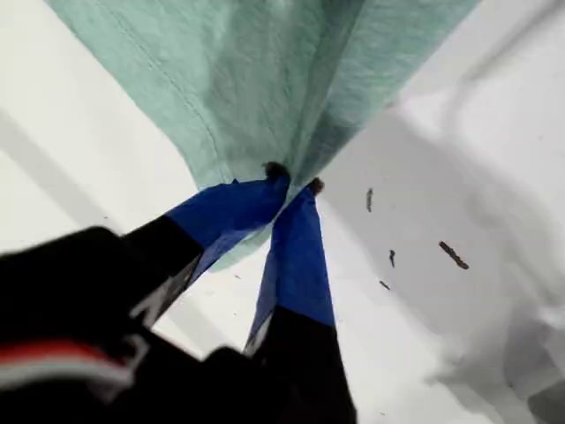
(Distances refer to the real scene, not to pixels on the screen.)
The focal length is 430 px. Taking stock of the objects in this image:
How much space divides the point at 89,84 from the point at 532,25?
0.20 metres

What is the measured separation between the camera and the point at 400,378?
0.25 metres

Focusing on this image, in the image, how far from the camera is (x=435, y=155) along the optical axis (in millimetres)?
166

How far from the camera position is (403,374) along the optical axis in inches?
9.64

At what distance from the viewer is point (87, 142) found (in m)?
0.25

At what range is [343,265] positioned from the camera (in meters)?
0.22

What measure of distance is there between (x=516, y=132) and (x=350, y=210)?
0.243 ft

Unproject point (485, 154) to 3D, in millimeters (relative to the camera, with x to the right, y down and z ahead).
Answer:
(74, -21, 157)

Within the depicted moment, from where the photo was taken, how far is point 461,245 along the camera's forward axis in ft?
0.60

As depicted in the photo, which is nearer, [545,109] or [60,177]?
[545,109]

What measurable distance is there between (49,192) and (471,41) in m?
0.27

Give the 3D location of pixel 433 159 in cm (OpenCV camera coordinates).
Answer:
(5.9, -2.0, 16.7)

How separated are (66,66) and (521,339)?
0.840 ft

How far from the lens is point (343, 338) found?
0.820ft

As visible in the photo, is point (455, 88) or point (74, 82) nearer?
point (455, 88)

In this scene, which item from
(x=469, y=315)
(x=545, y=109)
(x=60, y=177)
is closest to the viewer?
(x=545, y=109)

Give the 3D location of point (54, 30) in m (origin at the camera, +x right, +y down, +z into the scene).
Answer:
(-0.110, -0.088, 0.213)

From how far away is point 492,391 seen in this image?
0.732ft

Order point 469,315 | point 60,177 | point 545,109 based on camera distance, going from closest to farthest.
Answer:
point 545,109 < point 469,315 < point 60,177

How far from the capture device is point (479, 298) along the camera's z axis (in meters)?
0.19

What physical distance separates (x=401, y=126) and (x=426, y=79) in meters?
0.02

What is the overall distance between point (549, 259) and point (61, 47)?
24.0 cm
